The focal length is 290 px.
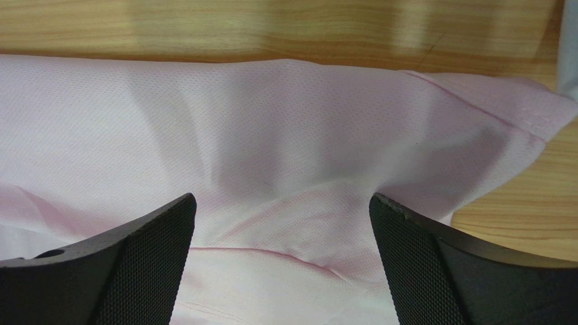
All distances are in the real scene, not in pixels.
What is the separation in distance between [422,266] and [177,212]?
0.095 metres

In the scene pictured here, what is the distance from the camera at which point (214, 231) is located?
7.03 inches

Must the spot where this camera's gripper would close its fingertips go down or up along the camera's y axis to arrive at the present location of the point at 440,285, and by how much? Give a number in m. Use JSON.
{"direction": "down", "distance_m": 0.018}

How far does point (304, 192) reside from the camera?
0.500 ft

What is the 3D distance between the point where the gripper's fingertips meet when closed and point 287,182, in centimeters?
0.7

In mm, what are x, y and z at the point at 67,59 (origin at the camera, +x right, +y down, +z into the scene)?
(-113, -53, 149)

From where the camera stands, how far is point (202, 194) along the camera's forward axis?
0.167m

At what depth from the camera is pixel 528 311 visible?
0.055m

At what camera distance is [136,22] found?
0.132 meters

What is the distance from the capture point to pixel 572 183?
0.129 metres

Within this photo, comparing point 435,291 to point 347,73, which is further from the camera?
point 347,73

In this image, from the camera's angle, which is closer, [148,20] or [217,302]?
[148,20]

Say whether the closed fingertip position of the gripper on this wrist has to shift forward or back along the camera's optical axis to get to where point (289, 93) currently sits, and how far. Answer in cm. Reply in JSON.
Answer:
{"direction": "back", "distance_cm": 1.9}

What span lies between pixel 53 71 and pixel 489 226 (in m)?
0.244

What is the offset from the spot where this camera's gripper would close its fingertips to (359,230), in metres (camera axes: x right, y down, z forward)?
(0.041, 0.021, 0.010)

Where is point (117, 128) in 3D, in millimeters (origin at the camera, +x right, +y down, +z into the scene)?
(-93, -18, 160)

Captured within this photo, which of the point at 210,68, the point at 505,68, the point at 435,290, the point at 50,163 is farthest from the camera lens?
the point at 50,163

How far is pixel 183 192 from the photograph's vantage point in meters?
0.172

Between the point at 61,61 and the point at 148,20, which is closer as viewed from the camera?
the point at 148,20

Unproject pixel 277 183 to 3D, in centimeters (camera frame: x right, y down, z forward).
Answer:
(-0.4, 1.1, 15.1)

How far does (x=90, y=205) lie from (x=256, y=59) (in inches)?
6.21

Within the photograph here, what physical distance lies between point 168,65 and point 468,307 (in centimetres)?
14.7

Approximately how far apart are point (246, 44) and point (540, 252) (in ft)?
0.601

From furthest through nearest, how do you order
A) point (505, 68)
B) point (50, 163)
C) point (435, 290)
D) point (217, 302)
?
1. point (217, 302)
2. point (50, 163)
3. point (505, 68)
4. point (435, 290)

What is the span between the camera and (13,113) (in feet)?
0.567

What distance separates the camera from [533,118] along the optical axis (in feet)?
0.370

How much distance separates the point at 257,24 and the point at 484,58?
0.091 meters
